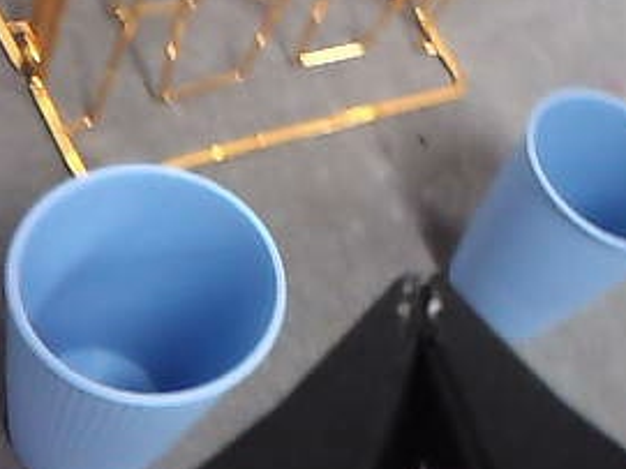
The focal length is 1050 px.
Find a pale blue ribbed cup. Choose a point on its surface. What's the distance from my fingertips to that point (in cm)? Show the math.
Where the fingertips would meet: pixel (418, 310), depth: about 13.3 cm
Pale blue ribbed cup: pixel (142, 271), depth: about 37.8 cm
Forward = object depth - fingertip depth = 37.8 - 13.3 = 24.5 cm
Right of the fingertips: about -10.0 cm
Down from the fingertips: about 3.6 cm
Distance = sqrt(forward^2 + right^2 + down^2) = sqrt(24.5^2 + (-10.0)^2 + 3.6^2) = 26.7 cm
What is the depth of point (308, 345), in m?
0.453
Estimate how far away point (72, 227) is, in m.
0.342
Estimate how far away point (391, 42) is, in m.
0.598
